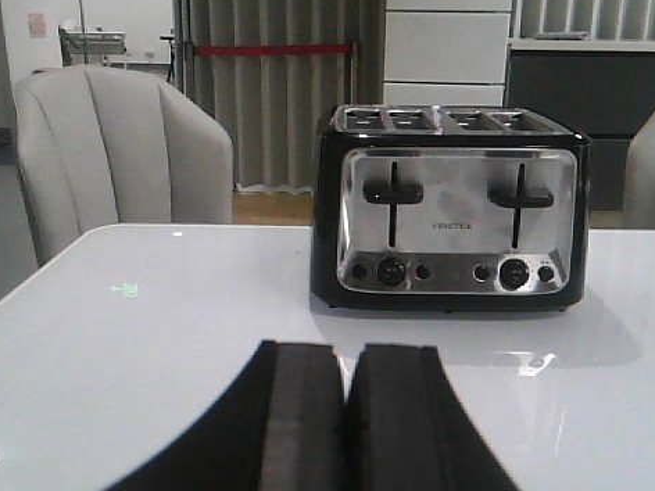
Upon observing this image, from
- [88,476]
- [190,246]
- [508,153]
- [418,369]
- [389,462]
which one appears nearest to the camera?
[389,462]

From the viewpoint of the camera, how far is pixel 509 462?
436 mm

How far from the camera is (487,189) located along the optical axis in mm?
616

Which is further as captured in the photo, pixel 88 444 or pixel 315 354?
pixel 88 444

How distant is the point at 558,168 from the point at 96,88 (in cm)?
120.2

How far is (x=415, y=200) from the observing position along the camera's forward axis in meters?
0.605

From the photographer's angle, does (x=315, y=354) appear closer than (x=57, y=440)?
Yes

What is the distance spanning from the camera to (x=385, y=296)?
63.7 cm

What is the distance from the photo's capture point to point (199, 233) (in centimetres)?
90.3

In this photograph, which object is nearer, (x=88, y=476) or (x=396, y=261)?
(x=88, y=476)

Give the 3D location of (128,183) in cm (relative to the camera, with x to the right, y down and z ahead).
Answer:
(-45.8, -14.2, 158.5)

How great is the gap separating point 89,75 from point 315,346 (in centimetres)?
155.1

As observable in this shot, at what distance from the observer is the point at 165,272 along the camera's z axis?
0.769 meters

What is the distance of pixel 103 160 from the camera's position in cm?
154.4

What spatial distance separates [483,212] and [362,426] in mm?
554

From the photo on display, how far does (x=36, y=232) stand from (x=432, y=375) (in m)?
1.461

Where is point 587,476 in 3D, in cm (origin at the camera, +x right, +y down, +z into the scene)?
(16.1, 14.3, 42.1)

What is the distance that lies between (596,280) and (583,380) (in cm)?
24.5

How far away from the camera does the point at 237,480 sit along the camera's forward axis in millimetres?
76

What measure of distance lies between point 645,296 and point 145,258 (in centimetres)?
56.1

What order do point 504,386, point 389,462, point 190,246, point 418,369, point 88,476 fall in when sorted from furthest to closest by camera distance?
point 190,246 > point 504,386 > point 88,476 > point 418,369 > point 389,462

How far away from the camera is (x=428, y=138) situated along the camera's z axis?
1.998ft

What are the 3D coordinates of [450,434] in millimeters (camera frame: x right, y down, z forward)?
(16, 25, 88)
